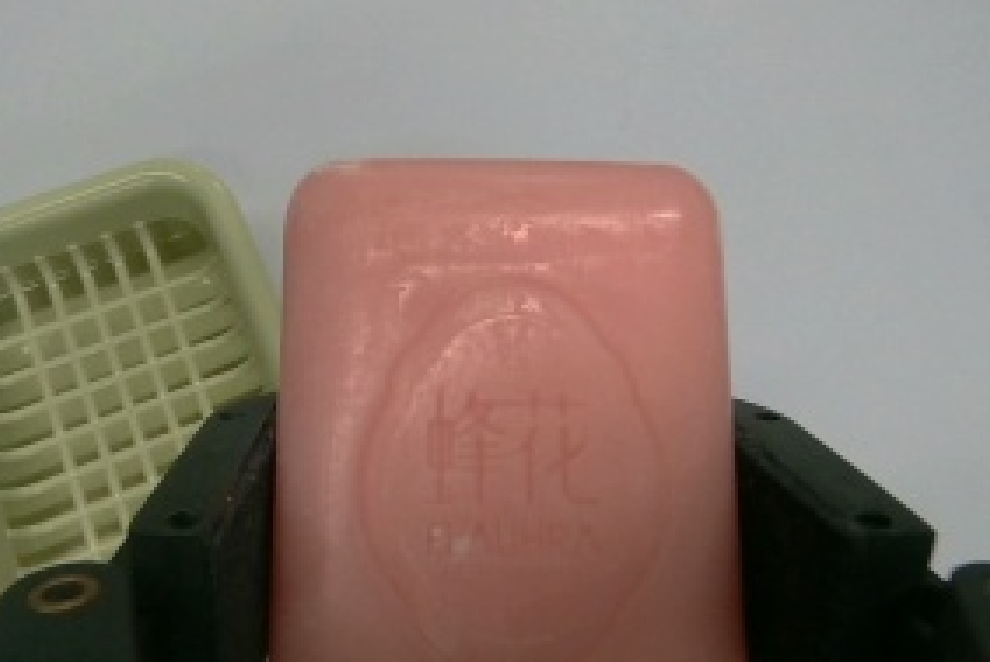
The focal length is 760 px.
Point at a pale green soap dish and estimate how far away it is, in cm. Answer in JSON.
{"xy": [85, 306], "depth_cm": 19.3}
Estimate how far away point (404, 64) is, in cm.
23.7
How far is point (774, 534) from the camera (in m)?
0.08
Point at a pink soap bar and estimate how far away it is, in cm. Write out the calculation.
Location: (508, 625)
Edges: (278, 493), (732, 493)
Apparent span = 732 − 278 = 454 px
Real span ≈ 4.9 cm
Distance from the camera = focal length × real span / apparent span = 760 × 4.9 / 454 = 8.2 cm
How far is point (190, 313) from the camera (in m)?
0.19
